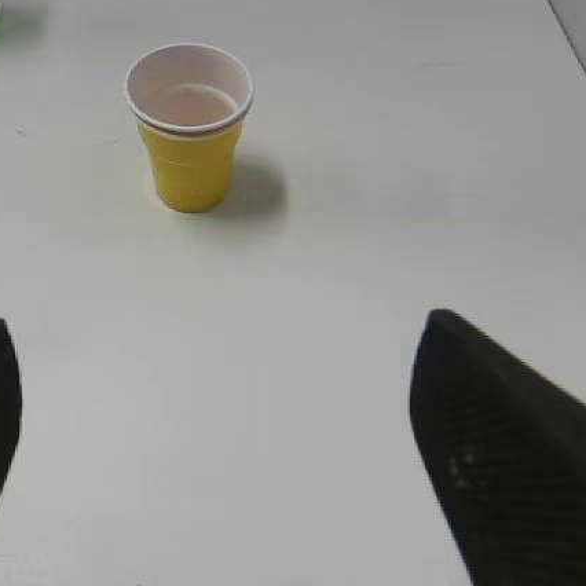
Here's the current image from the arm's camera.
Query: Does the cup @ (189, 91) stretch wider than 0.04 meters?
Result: Yes
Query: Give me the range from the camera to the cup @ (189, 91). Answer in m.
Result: Maybe 0.401 meters.
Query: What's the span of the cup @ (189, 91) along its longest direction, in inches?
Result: Roughly 3.8 inches.
